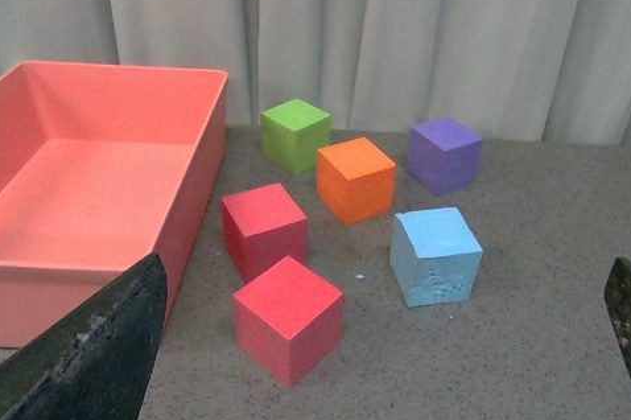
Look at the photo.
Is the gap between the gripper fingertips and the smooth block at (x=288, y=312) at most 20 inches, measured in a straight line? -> Yes
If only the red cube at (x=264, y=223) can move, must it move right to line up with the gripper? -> Yes
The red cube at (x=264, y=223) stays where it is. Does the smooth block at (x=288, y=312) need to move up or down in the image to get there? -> Up
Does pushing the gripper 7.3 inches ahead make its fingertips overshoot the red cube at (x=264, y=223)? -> No
